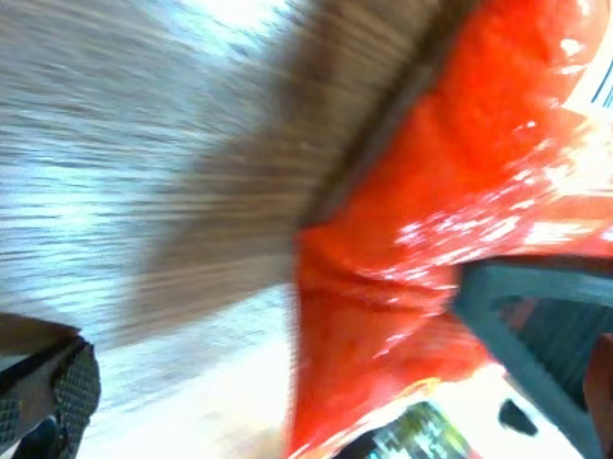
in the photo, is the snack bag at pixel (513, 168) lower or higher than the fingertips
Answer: higher
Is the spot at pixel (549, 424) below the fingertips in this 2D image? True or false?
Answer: true
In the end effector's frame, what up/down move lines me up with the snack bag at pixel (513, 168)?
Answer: up: 3.0 cm
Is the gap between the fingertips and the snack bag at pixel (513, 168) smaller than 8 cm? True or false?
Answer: true
